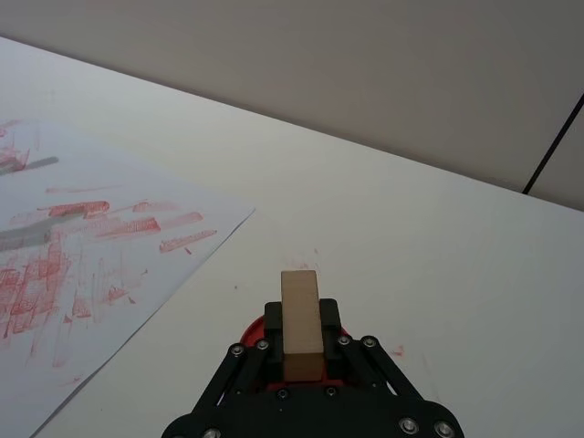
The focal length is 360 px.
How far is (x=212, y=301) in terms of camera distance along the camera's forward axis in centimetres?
22.8

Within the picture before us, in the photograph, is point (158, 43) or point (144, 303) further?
point (158, 43)

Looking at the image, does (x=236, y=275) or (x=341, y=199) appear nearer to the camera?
(x=236, y=275)

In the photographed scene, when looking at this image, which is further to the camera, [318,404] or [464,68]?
[464,68]

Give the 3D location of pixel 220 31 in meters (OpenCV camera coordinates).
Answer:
(-0.082, -0.210, 0.399)

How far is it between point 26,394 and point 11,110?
0.333 metres

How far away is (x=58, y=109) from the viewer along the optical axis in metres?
0.390

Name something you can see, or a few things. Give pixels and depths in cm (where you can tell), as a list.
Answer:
- stamp [301,297]: 16.2 cm
- flat red disc [253,330]

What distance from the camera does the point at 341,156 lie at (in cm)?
37.2

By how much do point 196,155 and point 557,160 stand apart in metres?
0.344

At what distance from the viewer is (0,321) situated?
203mm

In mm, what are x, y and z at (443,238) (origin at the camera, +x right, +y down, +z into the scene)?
(124, 16, 296)

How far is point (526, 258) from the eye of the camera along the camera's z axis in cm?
28.7

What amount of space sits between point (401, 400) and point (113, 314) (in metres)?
0.177

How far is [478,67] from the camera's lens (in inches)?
12.62

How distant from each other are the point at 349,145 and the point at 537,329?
0.240m

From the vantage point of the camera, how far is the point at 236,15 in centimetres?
38.3

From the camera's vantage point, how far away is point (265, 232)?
282 millimetres
